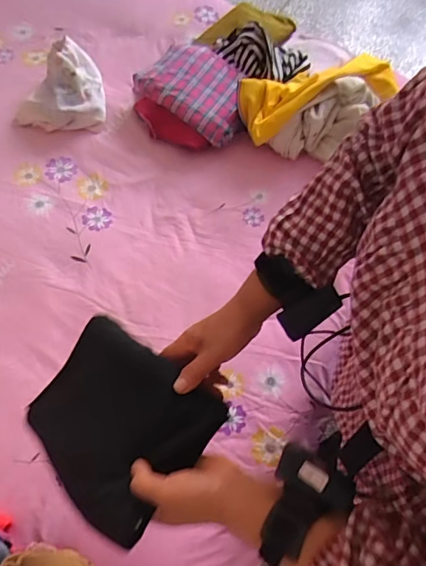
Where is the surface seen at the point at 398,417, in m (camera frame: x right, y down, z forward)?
(0.128, 0.093, 0.308)

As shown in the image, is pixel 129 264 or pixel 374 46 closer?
pixel 129 264

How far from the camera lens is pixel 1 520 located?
0.700 metres

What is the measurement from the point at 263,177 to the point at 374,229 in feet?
2.042

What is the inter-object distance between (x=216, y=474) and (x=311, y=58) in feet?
3.123

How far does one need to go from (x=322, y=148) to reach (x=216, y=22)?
17.55 inches

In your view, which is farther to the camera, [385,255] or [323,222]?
[323,222]

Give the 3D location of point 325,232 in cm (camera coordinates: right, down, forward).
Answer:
(11.4, -5.1, 45.1)

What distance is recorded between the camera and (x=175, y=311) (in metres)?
0.862

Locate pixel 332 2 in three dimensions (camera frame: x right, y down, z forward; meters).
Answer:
(0.485, -1.139, 1.823)

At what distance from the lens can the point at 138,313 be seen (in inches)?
33.53

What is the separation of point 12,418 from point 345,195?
0.665m

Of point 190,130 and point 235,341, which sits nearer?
point 235,341

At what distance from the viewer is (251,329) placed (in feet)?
1.603

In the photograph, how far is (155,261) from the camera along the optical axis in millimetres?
895

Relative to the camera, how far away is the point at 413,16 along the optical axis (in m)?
1.755

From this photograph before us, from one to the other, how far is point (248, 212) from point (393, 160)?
54.7 centimetres

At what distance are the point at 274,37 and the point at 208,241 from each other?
61.6 centimetres

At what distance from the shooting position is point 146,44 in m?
1.107

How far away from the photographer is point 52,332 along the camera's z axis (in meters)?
0.821

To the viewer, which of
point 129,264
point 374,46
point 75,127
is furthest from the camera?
point 374,46

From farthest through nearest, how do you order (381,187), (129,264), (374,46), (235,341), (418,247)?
(374,46) > (129,264) > (235,341) > (381,187) > (418,247)

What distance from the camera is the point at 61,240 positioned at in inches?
35.35
